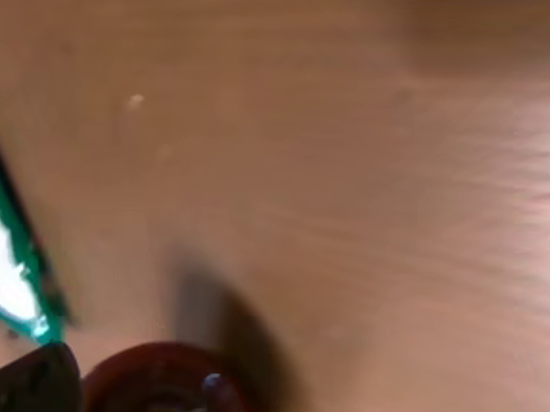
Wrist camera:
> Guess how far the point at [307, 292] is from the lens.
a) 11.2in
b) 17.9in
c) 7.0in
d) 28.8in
c
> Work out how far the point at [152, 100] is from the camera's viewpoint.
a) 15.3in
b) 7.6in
b
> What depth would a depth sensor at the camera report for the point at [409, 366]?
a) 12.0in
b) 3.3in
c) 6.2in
c
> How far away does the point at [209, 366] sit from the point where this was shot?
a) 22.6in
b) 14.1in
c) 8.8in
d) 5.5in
c
